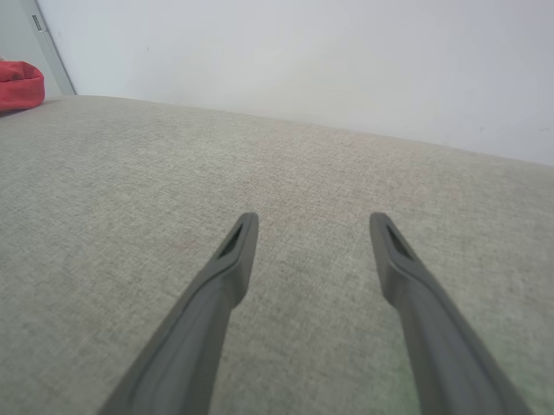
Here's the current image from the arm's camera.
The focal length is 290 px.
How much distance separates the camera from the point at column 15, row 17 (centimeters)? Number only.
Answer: 64.6
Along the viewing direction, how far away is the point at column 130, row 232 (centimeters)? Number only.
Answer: 14.7
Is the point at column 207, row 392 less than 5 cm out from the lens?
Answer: No
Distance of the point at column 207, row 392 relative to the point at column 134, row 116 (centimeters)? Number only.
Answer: 31.7
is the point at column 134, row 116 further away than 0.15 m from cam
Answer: Yes
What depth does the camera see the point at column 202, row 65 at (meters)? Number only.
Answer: 0.539
